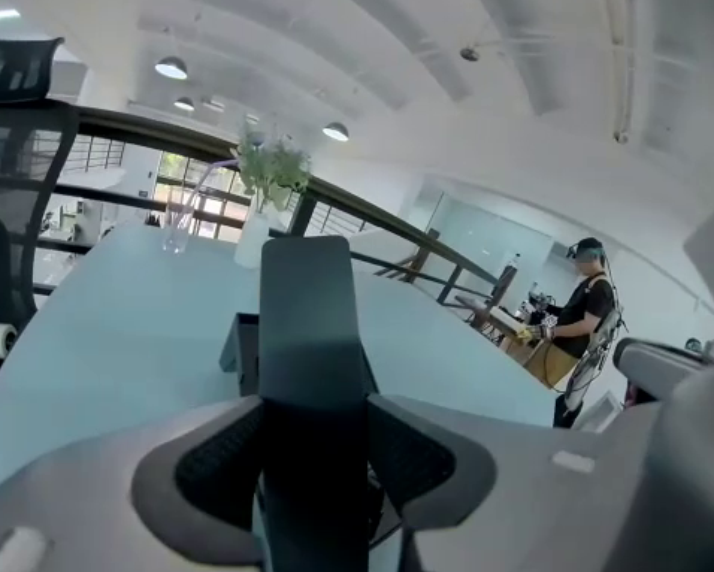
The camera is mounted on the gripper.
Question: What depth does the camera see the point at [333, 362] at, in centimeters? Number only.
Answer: 9.5

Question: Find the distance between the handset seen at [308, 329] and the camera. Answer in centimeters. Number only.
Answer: 9.7

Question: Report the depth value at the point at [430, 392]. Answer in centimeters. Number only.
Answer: 36.6

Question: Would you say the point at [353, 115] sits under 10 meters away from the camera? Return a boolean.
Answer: True

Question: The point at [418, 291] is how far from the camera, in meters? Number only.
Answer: 1.103

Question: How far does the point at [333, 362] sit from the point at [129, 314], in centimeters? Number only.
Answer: 27.9

